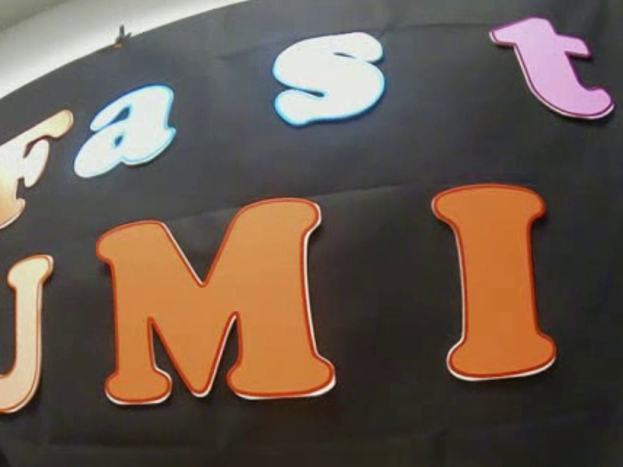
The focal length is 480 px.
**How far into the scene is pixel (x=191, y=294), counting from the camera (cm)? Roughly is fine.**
about 69 cm

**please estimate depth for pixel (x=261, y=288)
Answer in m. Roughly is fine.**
about 0.67 m

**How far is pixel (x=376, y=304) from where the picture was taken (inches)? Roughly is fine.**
about 25 in

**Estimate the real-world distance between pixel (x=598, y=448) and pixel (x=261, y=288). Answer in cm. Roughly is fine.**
about 57 cm

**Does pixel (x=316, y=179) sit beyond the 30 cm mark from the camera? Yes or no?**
yes

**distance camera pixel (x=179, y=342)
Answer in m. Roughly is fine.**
about 0.67 m

